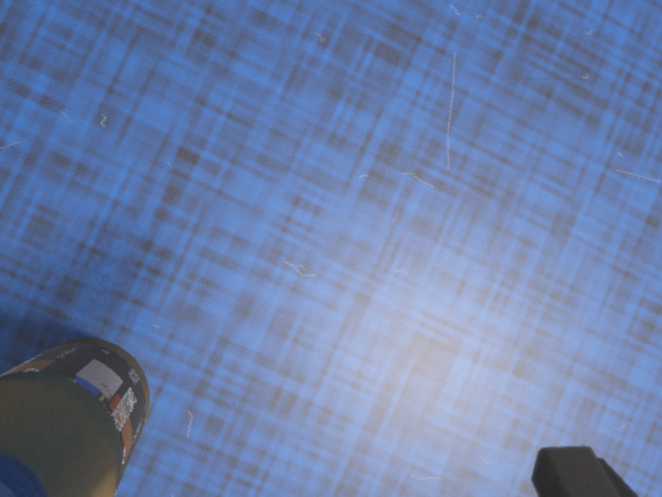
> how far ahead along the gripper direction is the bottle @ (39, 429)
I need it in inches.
2.0 inches forward.
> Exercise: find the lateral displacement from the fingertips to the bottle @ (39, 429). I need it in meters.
Close to 0.046 meters left.
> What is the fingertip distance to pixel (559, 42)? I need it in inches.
The fingertips are 10.2 inches from pixel (559, 42).
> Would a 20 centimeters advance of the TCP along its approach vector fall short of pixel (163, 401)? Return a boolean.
false
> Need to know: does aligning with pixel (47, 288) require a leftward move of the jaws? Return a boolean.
true
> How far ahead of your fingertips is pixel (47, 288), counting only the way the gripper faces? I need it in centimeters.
Roughly 14.9 centimeters.
